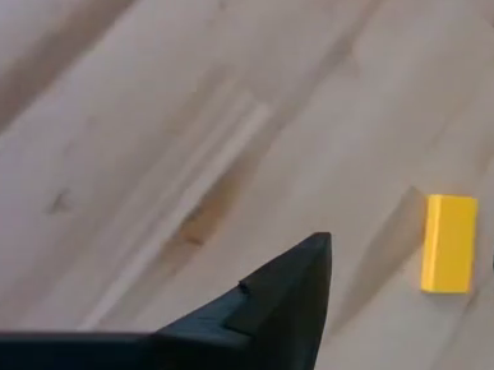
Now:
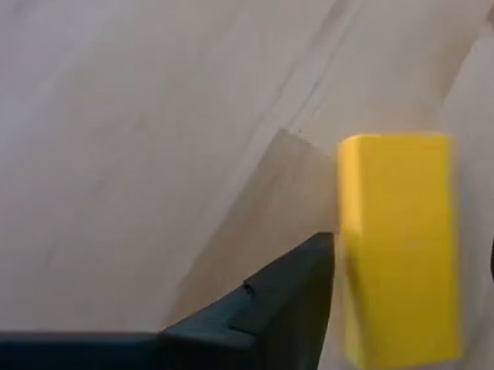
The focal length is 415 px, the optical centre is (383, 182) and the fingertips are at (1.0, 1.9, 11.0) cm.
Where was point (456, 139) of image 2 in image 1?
[479, 201]
